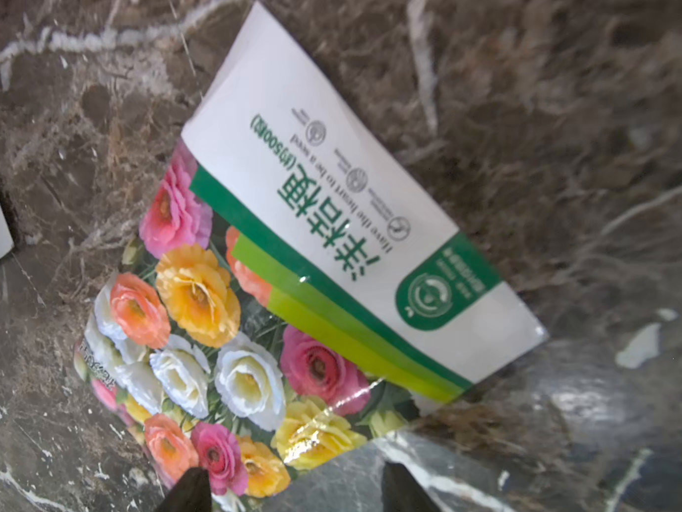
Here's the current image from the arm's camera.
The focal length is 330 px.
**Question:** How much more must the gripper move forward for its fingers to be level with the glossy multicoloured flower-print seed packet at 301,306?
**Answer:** 36mm.

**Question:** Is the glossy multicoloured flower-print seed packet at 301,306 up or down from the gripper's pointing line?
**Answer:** Up.

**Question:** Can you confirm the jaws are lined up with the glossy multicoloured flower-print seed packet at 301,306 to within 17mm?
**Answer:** No.

